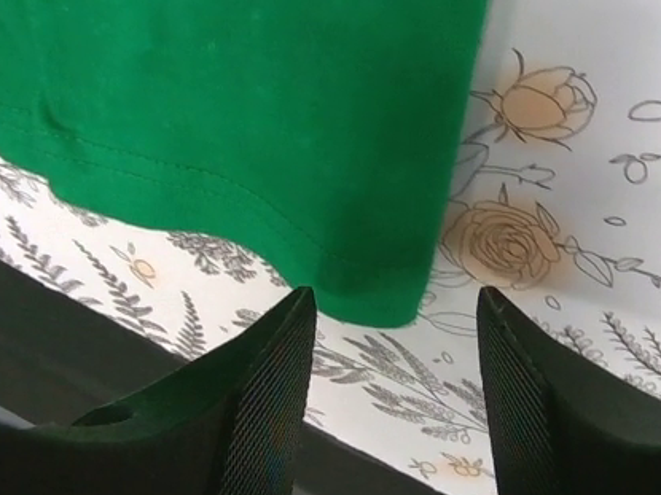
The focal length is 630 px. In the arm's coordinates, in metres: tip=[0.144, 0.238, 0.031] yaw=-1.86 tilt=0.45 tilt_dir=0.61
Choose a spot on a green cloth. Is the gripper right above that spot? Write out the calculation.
Green cloth: pixel (214, 31)
Going straight down, the gripper lands at: (411, 271)
Gap right in the image: about -0.044 m
Gap up in the image: about 0.058 m
Image right, in the arm's axes = (cos(yaw), sin(yaw)) = (cos(-1.86), sin(-1.86)) = (-0.285, -0.958)
Image up, in the arm's axes = (-sin(yaw), cos(yaw)) = (0.958, -0.285)
Move = gap right * image right + gap up * image up = -0.044 * (-0.285, -0.958) + 0.058 * (0.958, -0.285) = (0.068, 0.026) m
New position = tip + move = (0.144, 0.238) + (0.068, 0.026) = (0.212, 0.264) m
Length of the move = sqrt(0.068^2 + 0.026^2) = 0.073 m
Lined up (within 0.02 m)? 0.073 >= 0.02, so no
